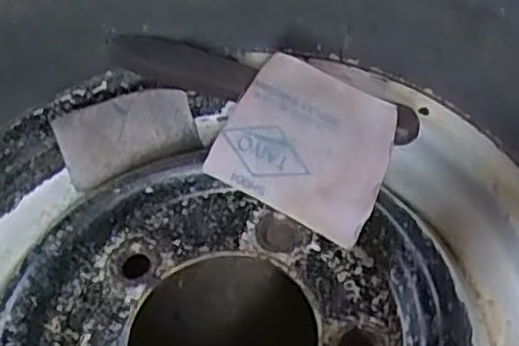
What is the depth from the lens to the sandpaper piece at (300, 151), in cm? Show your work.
Edges: (232, 109), (379, 190)
Physical size across the view ≈ 11.5 cm
Size in pixels = √((379 - 232)² + (190 - 109)²) = 168 px
Focal length ≈ 740 px
Distance from the camera = focal length × physical size / size in pixels = 740 × 11.5 / 168 = 50.7 cm
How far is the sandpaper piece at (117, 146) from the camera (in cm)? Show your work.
Edges: (61, 155), (190, 108)
Physical size across the view ≈ 10.4 cm
Size in pixels = √((190 - 61)² + (155 - 108)²) = 137 px
Distance from the camera = focal length × physical size / size in pixels = 740 × 10.4 / 137 = 56.2 cm
